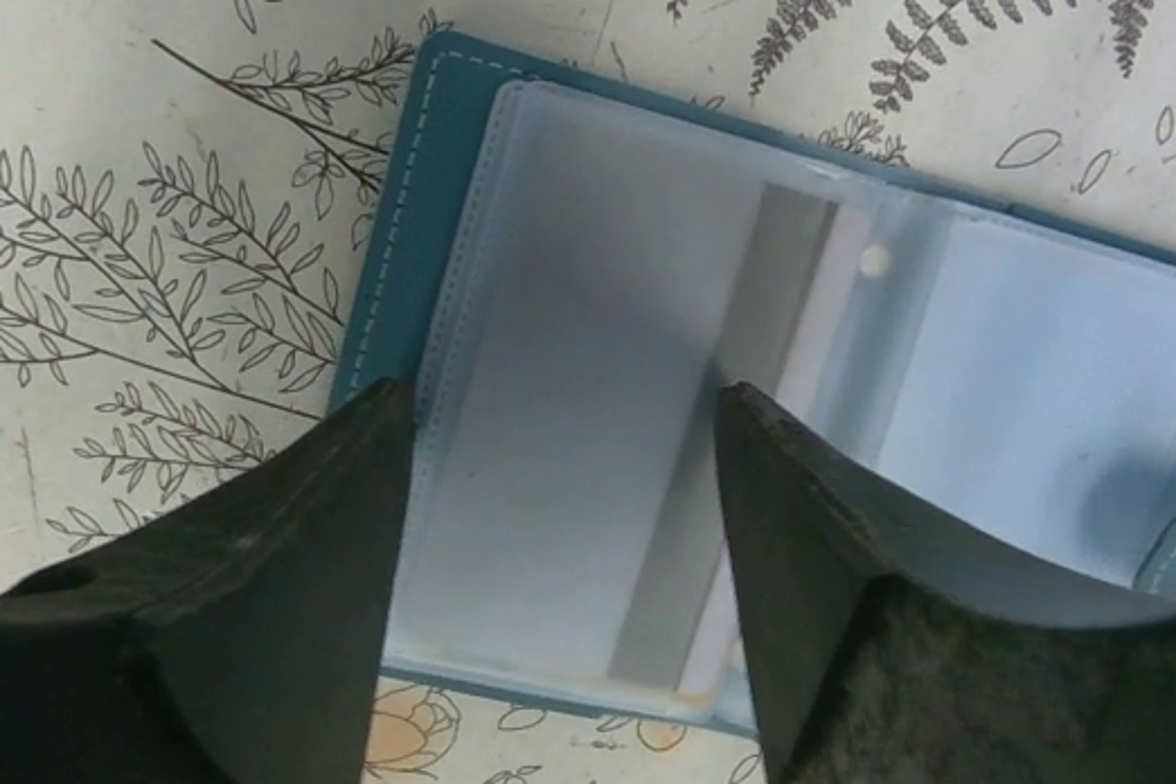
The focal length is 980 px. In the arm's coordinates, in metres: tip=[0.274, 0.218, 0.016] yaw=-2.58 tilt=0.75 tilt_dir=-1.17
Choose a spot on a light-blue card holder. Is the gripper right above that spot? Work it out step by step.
Light-blue card holder: at (634, 253)
Going straight down, the gripper lands at: (555, 390)
Offset right in the image ≈ 0.013 m
Offset up in the image ≈ 0.023 m
Image right, in the arm's axes = (cos(yaw), sin(yaw)) = (cos(-2.58), sin(-2.58)) = (-0.846, -0.533)
Image up, in the arm's axes = (-sin(yaw), cos(yaw)) = (0.533, -0.846)
Move = offset right · image right + offset up · image up = 0.013 · (-0.846, -0.533) + 0.023 · (0.533, -0.846) = (0.001, -0.026) m
New position = tip + move = (0.274, 0.218) + (0.001, -0.026) = (0.275, 0.192) m
Distance to move = √(0.001² + (-0.026)²) = 0.026 m
Lined up (within 0.02 m)? 0.026 ≥ 0.02, so no
